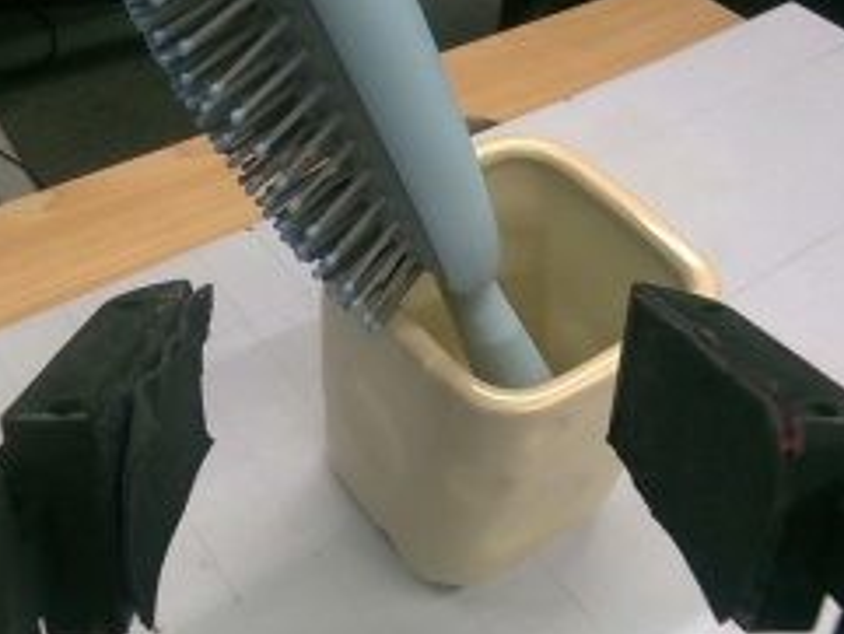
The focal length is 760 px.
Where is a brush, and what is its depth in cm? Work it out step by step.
Position in the image: (295, 50)
Endpoints: (263, 209), (457, 111)
Size in the image = √((457 − 263)² + (209 − 111)²) = 217 px
Real size ≈ 3.8 cm
Distance = focal length × real size / size in the image = 760 × 3.8 / 217 = 13.3 cm
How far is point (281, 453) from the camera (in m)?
0.278
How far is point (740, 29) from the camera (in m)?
0.465
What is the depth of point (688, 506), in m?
0.097
